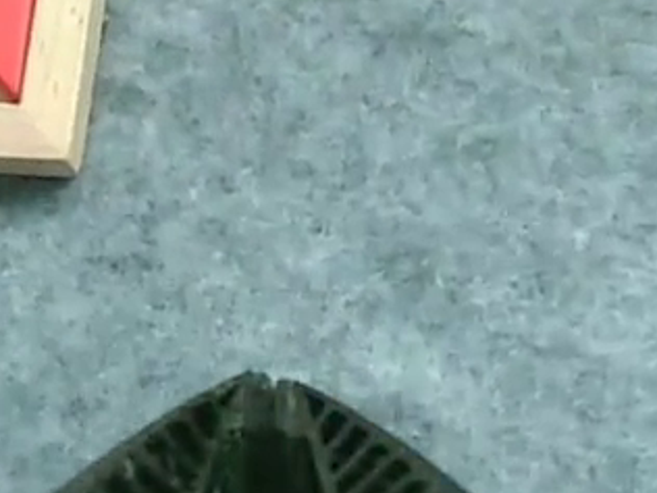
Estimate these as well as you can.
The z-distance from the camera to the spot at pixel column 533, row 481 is 14.7 centimetres.
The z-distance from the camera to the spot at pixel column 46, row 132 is 15.4 centimetres.
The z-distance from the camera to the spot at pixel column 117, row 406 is 15.0 centimetres.
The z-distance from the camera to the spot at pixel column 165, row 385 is 15.1 centimetres.
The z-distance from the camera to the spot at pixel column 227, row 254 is 15.7 centimetres.
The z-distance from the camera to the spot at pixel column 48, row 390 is 15.1 centimetres.
